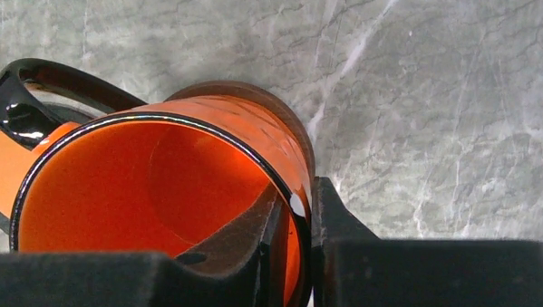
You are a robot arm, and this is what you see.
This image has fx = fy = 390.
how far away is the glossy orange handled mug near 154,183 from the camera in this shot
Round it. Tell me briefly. The distance between the lens and the glossy orange handled mug near 154,183 is 18 centimetres.
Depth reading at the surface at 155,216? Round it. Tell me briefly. The range from the camera to the surface at 155,216 is 18 centimetres.
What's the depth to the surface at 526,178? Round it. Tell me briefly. In camera coordinates, the surface at 526,178 has a depth of 19 centimetres.
